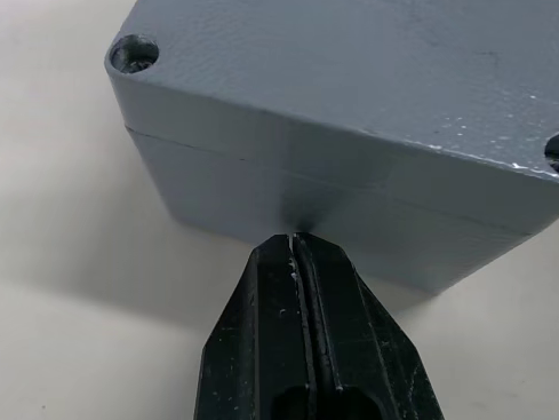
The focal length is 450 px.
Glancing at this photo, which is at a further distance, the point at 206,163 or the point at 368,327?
the point at 206,163

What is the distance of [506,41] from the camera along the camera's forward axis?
7.8cm

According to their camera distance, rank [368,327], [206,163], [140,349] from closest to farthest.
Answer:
[368,327], [206,163], [140,349]

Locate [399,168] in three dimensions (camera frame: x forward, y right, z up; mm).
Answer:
(75, 20, 7)

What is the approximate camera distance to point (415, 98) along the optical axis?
72 mm

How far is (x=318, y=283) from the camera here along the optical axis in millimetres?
71

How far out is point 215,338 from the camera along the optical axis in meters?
0.064

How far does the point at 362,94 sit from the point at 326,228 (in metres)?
0.031

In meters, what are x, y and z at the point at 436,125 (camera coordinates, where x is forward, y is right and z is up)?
(0.070, 0.024, 0.013)

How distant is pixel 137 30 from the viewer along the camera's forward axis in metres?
0.072

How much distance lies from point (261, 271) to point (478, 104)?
0.142ft

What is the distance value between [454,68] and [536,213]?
2.7 cm

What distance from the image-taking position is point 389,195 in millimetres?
82

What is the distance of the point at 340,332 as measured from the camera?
0.063 m

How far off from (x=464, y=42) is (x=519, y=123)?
1.6cm

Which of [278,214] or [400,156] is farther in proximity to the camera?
[278,214]

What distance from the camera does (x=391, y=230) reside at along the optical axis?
9.0 cm
